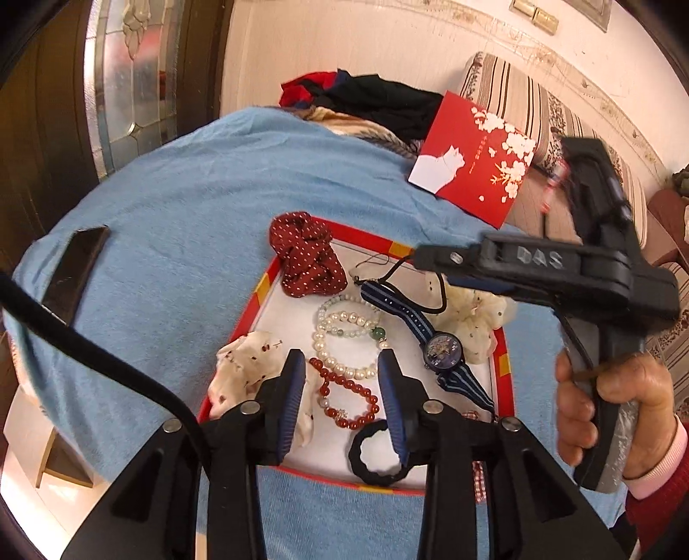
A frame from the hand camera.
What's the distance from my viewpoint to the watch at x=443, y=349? 235 mm
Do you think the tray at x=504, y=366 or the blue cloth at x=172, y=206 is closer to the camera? The tray
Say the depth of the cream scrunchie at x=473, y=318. 257 mm
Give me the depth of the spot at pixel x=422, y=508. 152 mm
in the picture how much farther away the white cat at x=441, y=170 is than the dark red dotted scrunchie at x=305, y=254 235 mm
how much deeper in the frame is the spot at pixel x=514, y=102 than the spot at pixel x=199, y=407 244 mm
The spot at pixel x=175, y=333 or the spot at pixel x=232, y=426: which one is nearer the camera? The spot at pixel x=232, y=426
